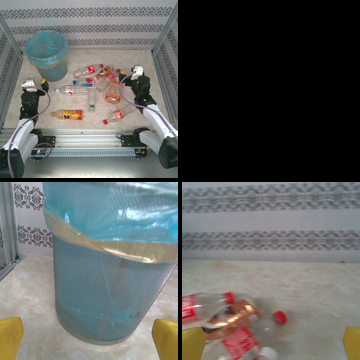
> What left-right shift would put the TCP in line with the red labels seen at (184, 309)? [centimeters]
19.0 to the left
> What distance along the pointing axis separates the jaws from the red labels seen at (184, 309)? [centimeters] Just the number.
20.4
